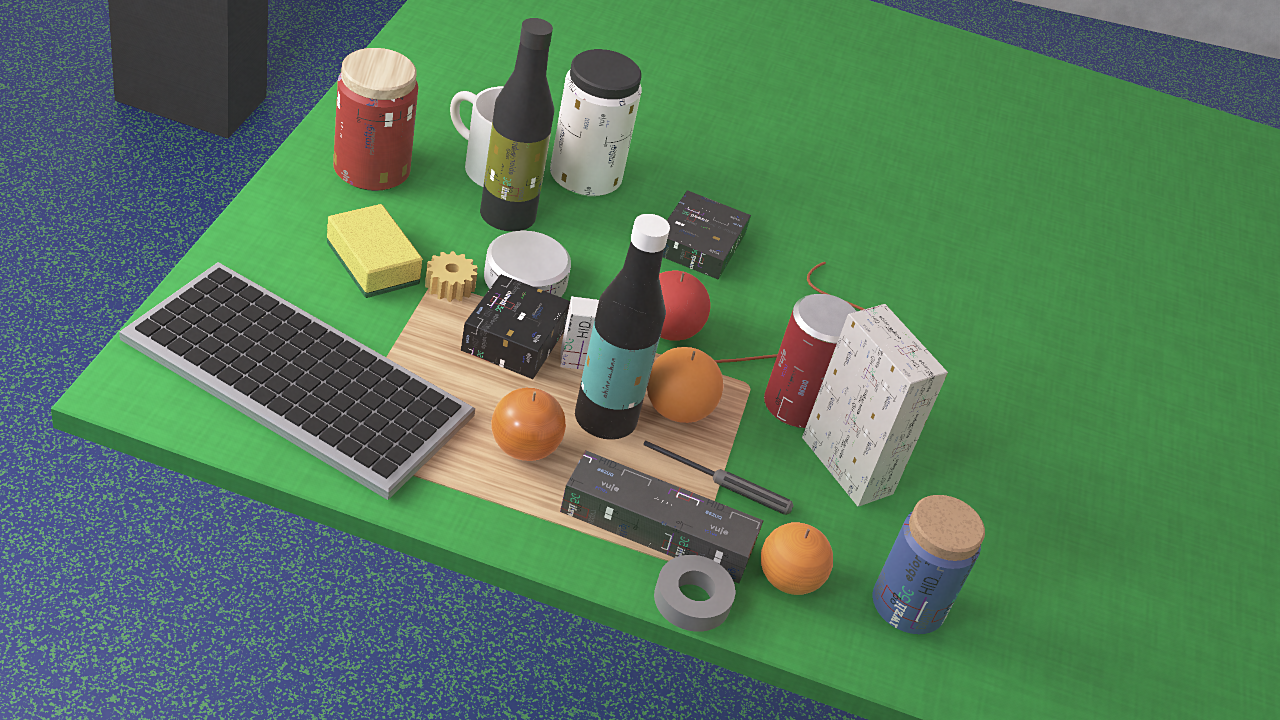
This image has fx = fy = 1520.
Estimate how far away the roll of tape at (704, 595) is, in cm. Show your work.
Actual size ≈ 6.5 cm
Edges: (657, 580), (731, 605)
Size in pixels = √((731 − 657)² + (605 − 580)²) = 78 px
Depth = focal length × actual size / size in pixels = 1520 × 6.5 / 78 = 126.7 cm
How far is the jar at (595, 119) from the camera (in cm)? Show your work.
Actual size ≈ 15.7 cm
Edges: (579, 194), (610, 51)
Size in pixels = √((610 − 579)² + (194 − 51)²) = 146 px
Depth = focal length × actual size / size in pixels = 1520 × 15.7 / 146 = 163.5 cm
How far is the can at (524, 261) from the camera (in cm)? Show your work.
Actual size ≈ 8.3 cm
Edges: (486, 257), (570, 266)
Size in pixels = √((570 − 486)² + (266 − 257)²) = 84 px
Depth = focal length × actual size / size in pixels = 1520 × 8.3 / 84 = 150.2 cm
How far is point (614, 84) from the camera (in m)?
1.57
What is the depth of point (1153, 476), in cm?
150.1
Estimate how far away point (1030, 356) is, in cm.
160.0
